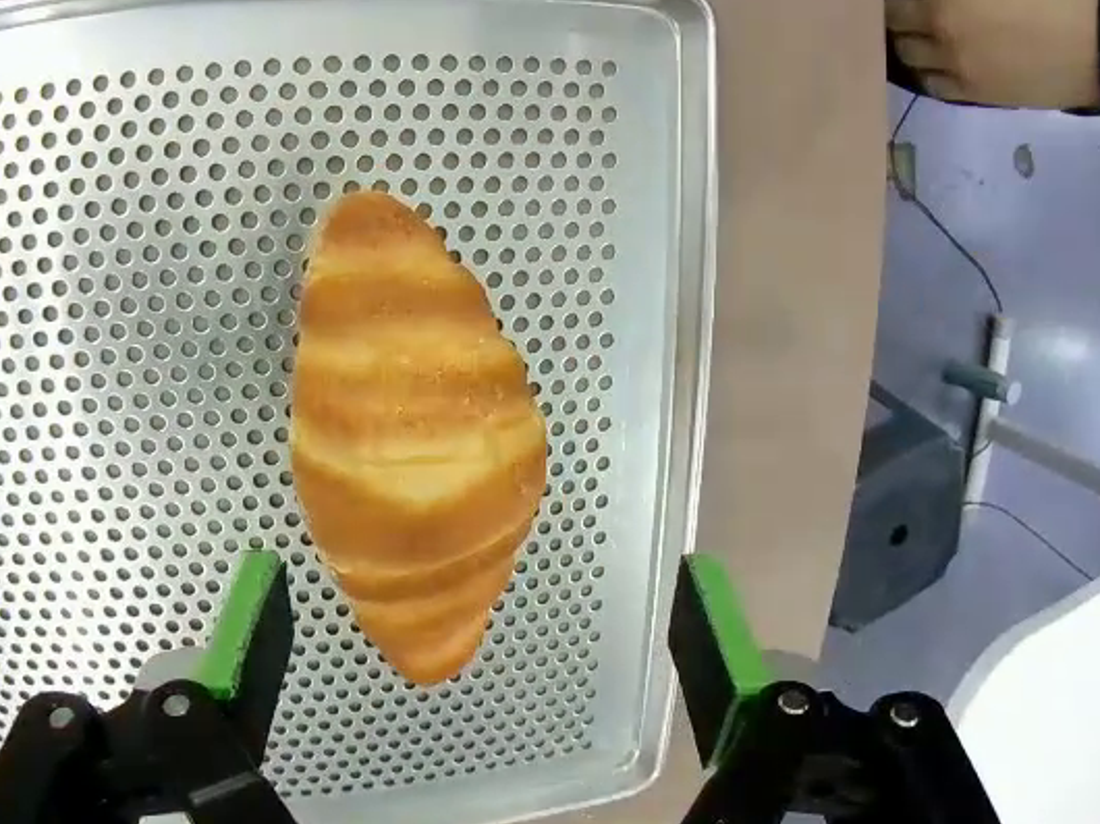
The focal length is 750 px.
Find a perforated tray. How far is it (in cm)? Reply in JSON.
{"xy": [67, 165], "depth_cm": 18.3}
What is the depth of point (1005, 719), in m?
0.376
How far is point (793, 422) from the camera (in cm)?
26.0
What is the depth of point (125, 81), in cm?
18.1
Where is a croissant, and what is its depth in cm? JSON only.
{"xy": [420, 426], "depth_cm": 17.6}
